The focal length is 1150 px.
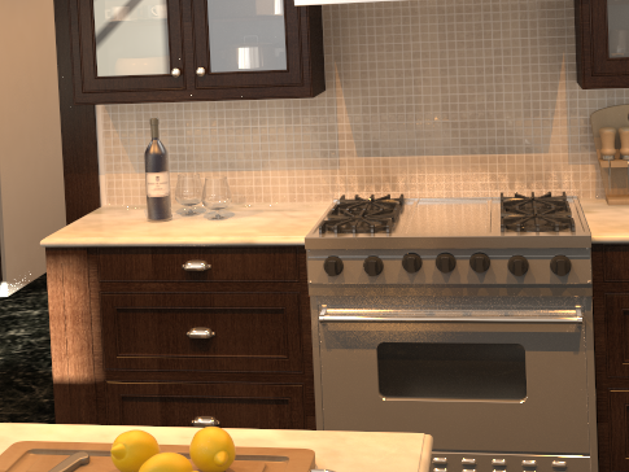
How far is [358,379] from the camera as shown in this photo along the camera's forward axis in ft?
12.8

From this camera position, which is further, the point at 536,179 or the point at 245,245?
the point at 536,179

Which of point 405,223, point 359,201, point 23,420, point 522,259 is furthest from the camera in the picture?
point 23,420

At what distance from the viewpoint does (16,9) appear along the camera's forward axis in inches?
273

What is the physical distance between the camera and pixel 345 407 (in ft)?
12.9

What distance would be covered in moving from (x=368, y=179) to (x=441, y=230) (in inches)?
24.7

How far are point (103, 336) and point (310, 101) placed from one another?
1160mm

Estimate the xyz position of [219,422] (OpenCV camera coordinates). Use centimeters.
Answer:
(-32, 63, 405)

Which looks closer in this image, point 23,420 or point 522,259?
point 522,259

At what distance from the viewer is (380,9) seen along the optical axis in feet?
13.9

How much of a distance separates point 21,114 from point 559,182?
3.91m

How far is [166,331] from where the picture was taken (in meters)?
4.02

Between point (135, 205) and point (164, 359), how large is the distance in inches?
30.3

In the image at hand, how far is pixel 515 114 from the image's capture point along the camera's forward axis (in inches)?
168

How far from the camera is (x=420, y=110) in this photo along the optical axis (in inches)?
170

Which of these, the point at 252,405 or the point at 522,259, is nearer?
the point at 522,259

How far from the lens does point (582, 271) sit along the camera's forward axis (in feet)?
12.1

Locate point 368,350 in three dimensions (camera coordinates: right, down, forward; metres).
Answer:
(0.18, 0.37, 3.88)

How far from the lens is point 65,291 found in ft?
13.2

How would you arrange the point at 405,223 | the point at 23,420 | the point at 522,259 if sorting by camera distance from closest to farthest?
the point at 522,259
the point at 405,223
the point at 23,420

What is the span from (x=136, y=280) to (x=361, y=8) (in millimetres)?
1306

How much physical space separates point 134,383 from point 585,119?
6.14 ft

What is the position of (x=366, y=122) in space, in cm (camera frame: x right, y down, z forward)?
(20, -43, 435)
